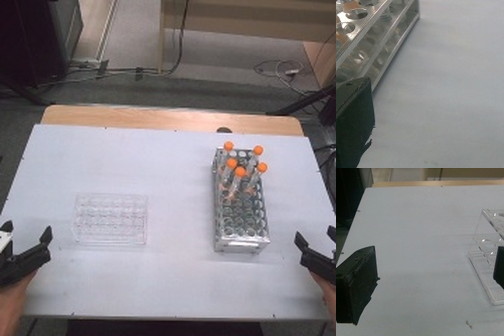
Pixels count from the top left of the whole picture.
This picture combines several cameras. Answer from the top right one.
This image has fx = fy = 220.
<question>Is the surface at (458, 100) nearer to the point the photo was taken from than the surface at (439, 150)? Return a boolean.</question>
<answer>false</answer>
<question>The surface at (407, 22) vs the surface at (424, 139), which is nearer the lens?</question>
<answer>the surface at (424, 139)</answer>
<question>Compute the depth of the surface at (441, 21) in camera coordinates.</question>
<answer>32.6 centimetres</answer>
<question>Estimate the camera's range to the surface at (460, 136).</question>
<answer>19.0 centimetres</answer>
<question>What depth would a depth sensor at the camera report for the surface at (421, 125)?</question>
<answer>20.0 centimetres</answer>
